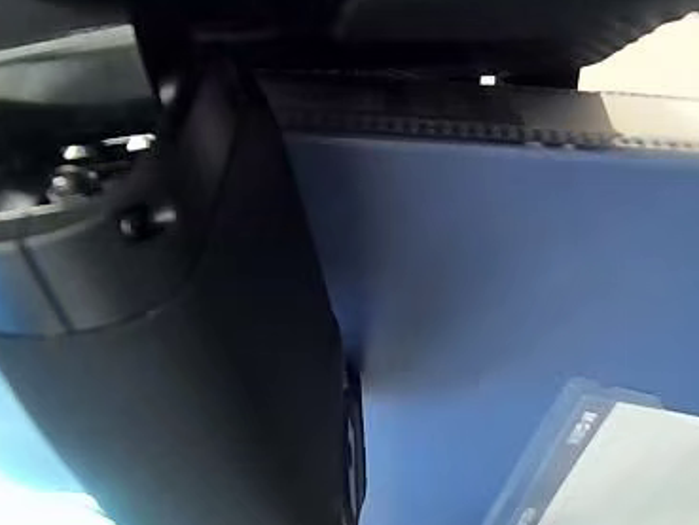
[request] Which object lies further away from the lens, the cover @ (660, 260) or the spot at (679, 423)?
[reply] the spot at (679, 423)
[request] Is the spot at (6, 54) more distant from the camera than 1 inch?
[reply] yes
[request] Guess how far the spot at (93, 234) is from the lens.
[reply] around 1.9 inches
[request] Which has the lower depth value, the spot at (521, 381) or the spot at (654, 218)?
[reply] the spot at (654, 218)
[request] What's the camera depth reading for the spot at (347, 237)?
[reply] around 3.4 inches
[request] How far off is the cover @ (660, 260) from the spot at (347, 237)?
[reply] around 1.8 inches
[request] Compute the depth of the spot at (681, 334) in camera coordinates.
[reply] around 3.6 inches
